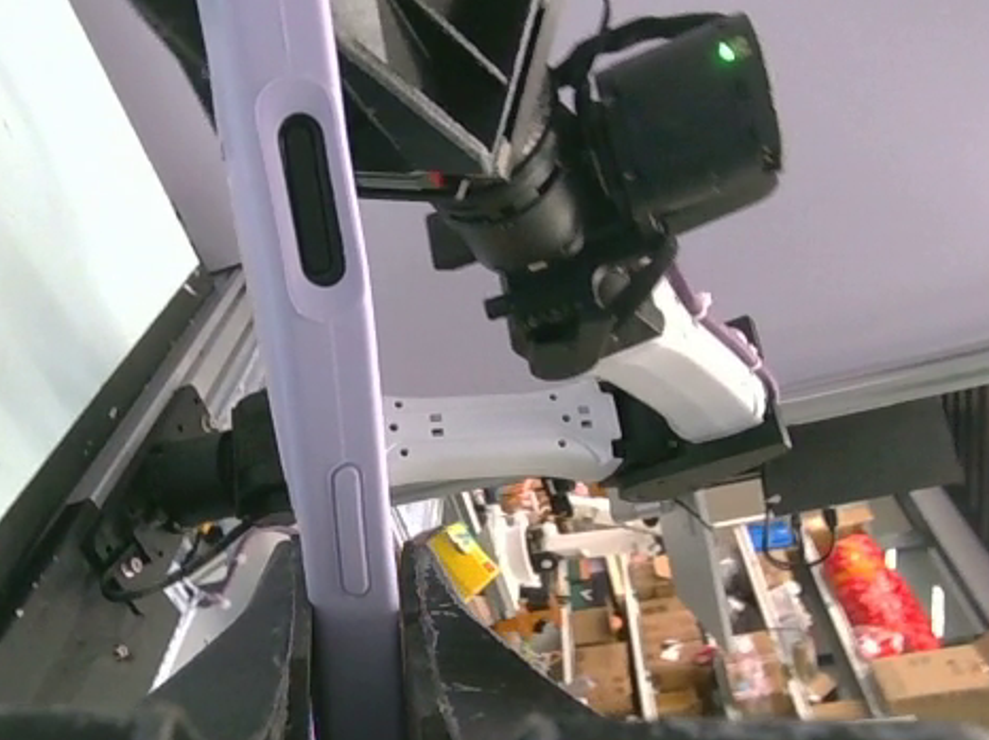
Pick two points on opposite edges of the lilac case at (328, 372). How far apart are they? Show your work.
Real size ≈ 1.4 cm
Edge pixels: (269, 382), (377, 364)
Size in the image = √((377 - 269)² + (382 - 364)²) = 109 px
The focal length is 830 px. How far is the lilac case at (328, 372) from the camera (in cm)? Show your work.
Distance = focal length × real size / size in the image = 830 × 1.4 / 109 = 10.7 cm
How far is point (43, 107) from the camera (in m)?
0.589
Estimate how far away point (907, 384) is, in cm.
82.9
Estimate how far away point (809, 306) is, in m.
0.810
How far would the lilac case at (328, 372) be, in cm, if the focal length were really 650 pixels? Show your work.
Distance = focal length × real size / size in the image = 650 × 1.4 / 109 = 8.3 cm
